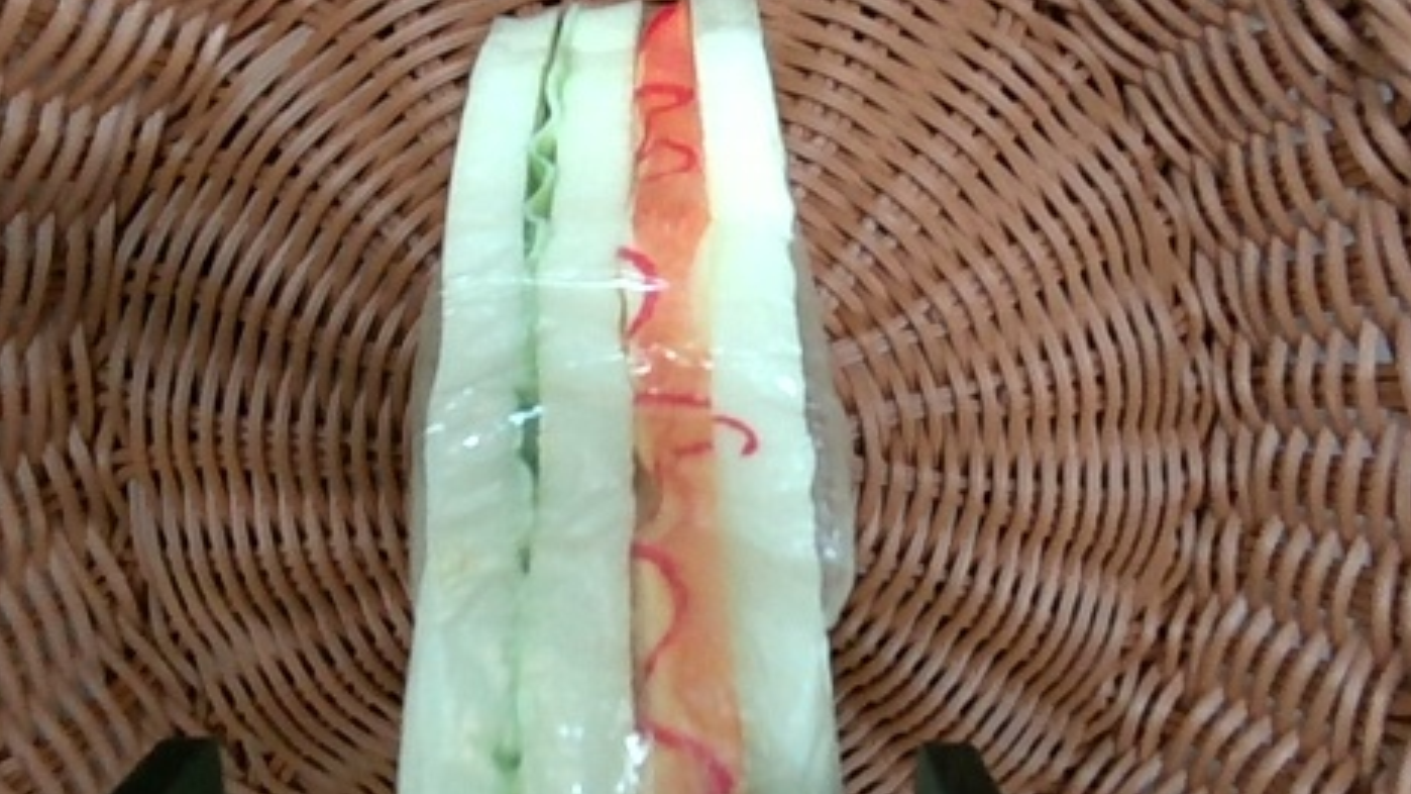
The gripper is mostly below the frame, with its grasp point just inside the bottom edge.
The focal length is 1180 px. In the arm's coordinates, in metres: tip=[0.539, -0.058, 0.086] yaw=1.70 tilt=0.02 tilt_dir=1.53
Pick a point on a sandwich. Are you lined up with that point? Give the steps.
Sandwich: at (619, 519)
Where the gripper would land: (578, 762)
Offset right in the picture ≈ 0.007 m
Offset up in the picture ≈ 0.039 m
Picture right, in the arm's axes = (cos(yaw), sin(yaw)) = (cos(1.70), sin(1.70)) = (-0.129, 0.992)
Picture up, in the arm's axes = (-sin(yaw), cos(yaw)) = (-0.992, -0.129)
Move = offset right · picture right + offset up · picture up = 0.007 · (-0.129, 0.992) + 0.039 · (-0.992, -0.129) = (-0.040, 0.002) m
Goal = tip + move = (0.539, -0.058) + (-0.040, 0.002) = (0.499, -0.056) m
Distance to move = √((-0.040)² + 0.002²) = 0.040 m
Lined up (within 0.02 m)? 0.040 ≥ 0.02, so no
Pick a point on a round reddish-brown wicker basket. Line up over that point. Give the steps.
Round reddish-brown wicker basket: at (22, 310)
Where the gripper would land: (578, 762)
Offset right in the picture ≈ -0.101 m
Offset up in the picture ≈ 0.058 m
Picture right, in the arm's axes = (cos(yaw), sin(yaw)) = (cos(1.70), sin(1.70)) = (-0.129, 0.992)
Picture up, in the arm's axes = (-sin(yaw), cos(yaw)) = (-0.992, -0.129)
Move = offset right · picture right + offset up · picture up = -0.101 · (-0.129, 0.992) + 0.058 · (-0.992, -0.129) = (-0.045, -0.108) m
Goal = tip + move = (0.539, -0.058) + (-0.045, -0.108) = (0.494, -0.166) m
Distance to move = √((-0.045)² + (-0.108)²) = 0.117 m
Already lined up (within 0.02 m)? 0.117 ≥ 0.02, so no
